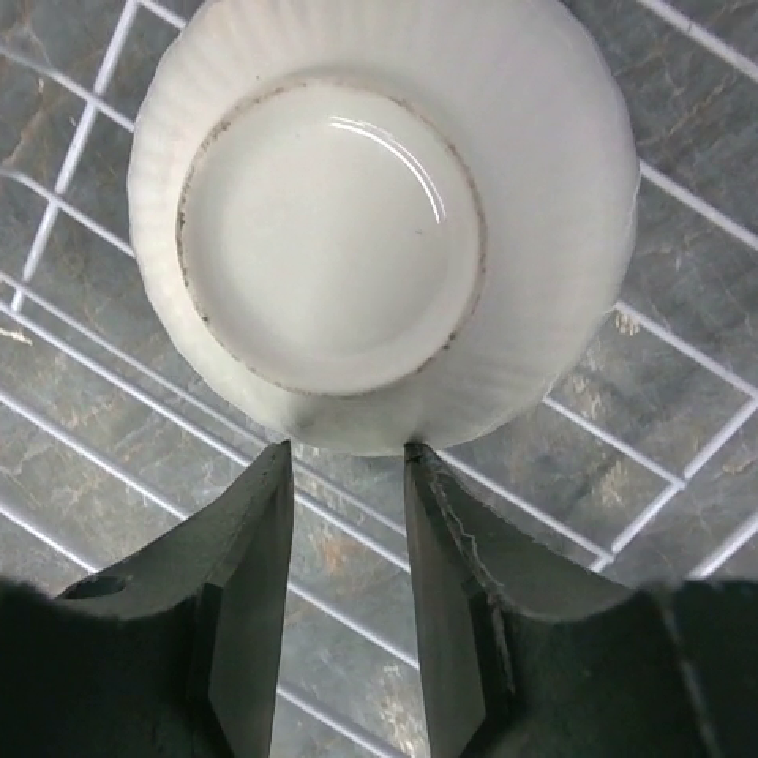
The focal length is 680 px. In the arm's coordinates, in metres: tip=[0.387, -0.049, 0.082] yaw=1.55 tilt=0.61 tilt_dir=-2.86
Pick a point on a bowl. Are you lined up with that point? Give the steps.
Bowl: pixel (384, 158)
Going straight down, the gripper lands at: (349, 454)
Error right in the picture ~ 0.011 m
Error up in the picture ~ 0.062 m
Picture right, in the arm's axes = (cos(yaw), sin(yaw)) = (cos(1.55), sin(1.55)) = (0.021, 1.000)
Picture up, in the arm's axes = (-sin(yaw), cos(yaw)) = (-1.000, 0.021)
Move = error right * picture right + error up * picture up = 0.011 * (0.021, 1.000) + 0.062 * (-1.000, 0.021) = (-0.062, 0.012) m
Goal = tip + move = (0.387, -0.049) + (-0.062, 0.012) = (0.325, -0.037) m
Length of the move = sqrt((-0.062)**2 + 0.012**2) = 0.063 m
Lined up (within 0.02 m)? 0.063 >= 0.02, so no
